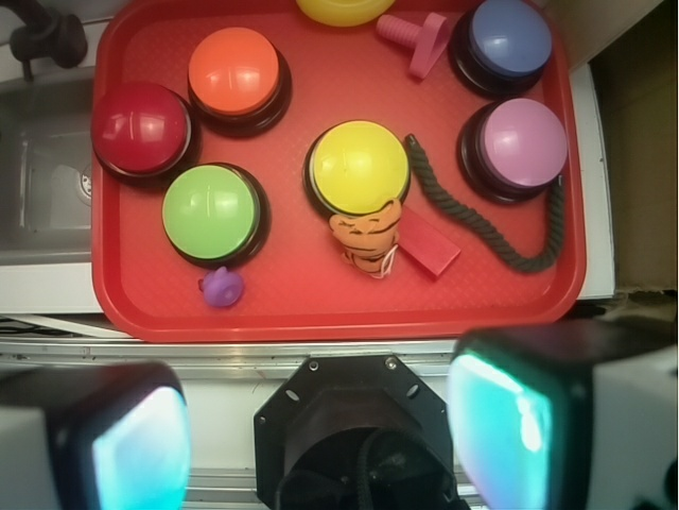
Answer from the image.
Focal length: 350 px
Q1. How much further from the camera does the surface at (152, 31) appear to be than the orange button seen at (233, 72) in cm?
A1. 4.3

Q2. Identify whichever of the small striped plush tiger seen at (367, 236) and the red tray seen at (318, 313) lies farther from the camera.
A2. red tray

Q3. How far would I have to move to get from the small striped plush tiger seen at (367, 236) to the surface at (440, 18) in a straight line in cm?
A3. 19.0

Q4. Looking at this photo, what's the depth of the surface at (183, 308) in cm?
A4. 28.8

